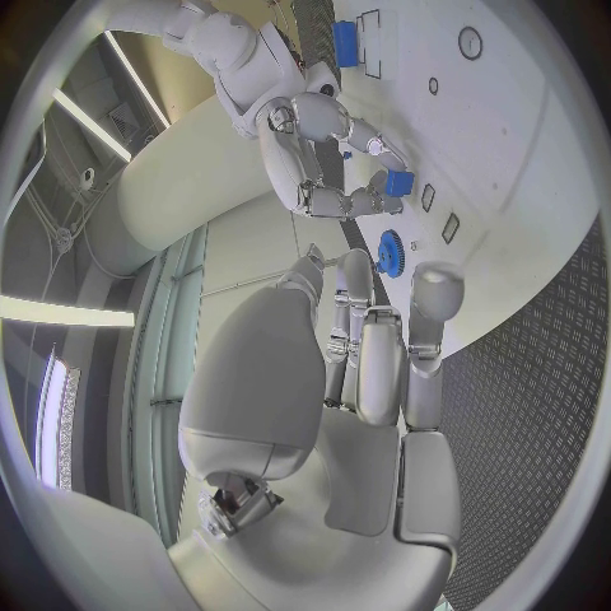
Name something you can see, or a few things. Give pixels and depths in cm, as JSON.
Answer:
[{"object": "small blue block", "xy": [399, 182], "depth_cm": 13.6}, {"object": "blue gear", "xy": [391, 251], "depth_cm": 21.4}]

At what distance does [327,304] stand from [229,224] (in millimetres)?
1167

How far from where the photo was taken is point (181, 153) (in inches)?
32.92

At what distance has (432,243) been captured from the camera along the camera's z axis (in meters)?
0.14

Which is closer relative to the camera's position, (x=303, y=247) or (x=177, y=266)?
(x=303, y=247)

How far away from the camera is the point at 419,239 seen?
0.16 m

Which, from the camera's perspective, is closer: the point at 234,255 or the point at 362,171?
the point at 362,171

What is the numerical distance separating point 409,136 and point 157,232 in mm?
2045

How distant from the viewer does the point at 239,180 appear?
1147 mm

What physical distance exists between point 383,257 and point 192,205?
160.2cm

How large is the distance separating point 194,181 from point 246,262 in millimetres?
686

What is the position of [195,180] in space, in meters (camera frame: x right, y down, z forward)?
(-0.862, -0.787, 1.031)

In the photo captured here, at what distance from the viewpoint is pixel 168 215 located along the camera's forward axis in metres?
1.20

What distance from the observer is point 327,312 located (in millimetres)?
1009

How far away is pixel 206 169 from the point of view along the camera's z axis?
3.276 feet

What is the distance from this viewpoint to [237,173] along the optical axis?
109.7 centimetres

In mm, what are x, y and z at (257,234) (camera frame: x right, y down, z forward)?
(-427, -501, 1392)

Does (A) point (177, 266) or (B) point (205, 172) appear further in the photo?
(A) point (177, 266)
